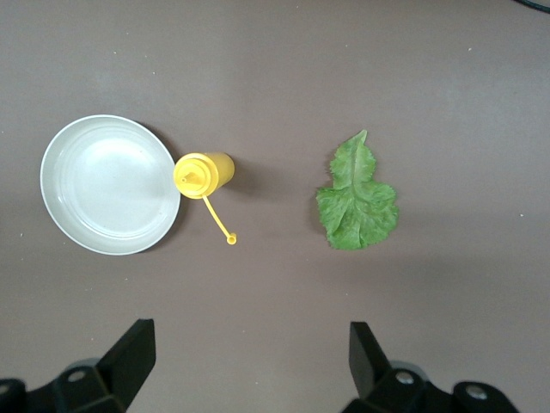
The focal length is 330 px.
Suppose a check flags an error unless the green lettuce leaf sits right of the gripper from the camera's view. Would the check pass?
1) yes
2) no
1) yes
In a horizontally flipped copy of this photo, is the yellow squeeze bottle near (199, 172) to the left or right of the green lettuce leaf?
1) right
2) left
1) right
